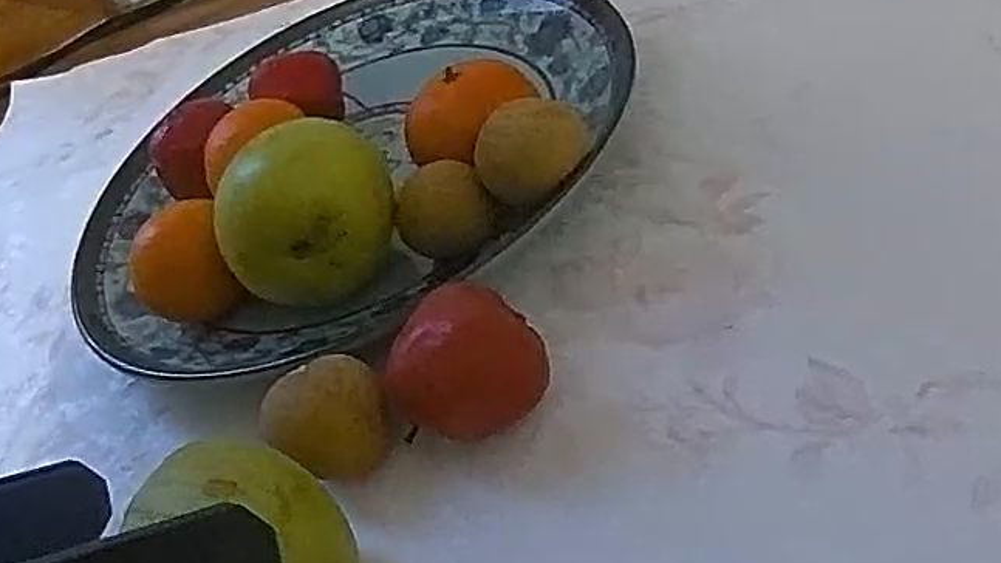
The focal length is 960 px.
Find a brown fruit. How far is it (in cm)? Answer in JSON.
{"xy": [441, 208], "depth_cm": 21.3}
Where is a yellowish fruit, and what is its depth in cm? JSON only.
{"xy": [526, 152], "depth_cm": 20.5}
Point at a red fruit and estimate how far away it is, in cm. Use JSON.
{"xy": [468, 368], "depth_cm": 18.1}
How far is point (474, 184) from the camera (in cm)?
21.5
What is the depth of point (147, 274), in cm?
22.5
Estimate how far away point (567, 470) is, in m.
0.188
